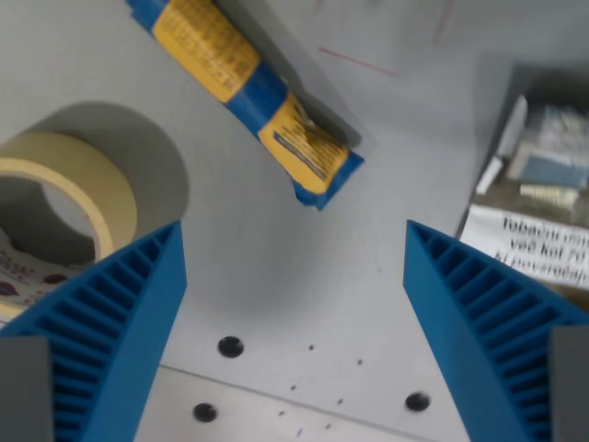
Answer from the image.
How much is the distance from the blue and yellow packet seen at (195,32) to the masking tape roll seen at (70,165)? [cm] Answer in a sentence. The straight-line distance between the blue and yellow packet seen at (195,32) and the masking tape roll seen at (70,165) is 9.6 centimetres.
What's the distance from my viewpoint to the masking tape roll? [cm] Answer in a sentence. The masking tape roll appears at a camera distance of 29.3 centimetres.
